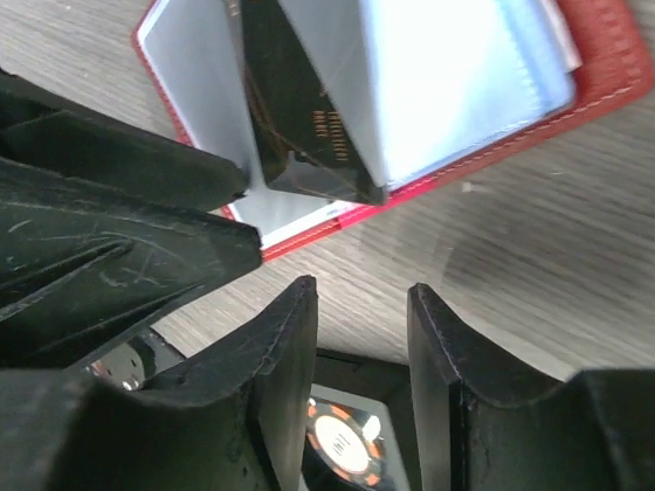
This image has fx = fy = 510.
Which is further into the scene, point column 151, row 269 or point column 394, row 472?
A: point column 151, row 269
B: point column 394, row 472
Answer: B
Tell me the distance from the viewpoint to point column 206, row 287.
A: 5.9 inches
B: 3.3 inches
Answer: A
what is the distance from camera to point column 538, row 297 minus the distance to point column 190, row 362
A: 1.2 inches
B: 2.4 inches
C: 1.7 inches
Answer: C
